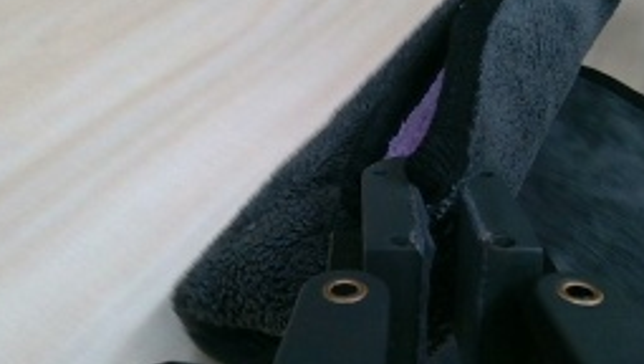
Operator: Determine whether pixel 142,345 or pixel 594,46 is closer to the camera.
Robot: Pixel 142,345.
Operator: Give me the direct distance from pixel 400,152 to pixel 589,251. (Unit: cm)
Robot: 12.7 centimeters.
Operator: Looking at this photo, would you say pixel 554,142 is nearer to the camera than pixel 620,299? Reply YES or NO.
Robot: NO.
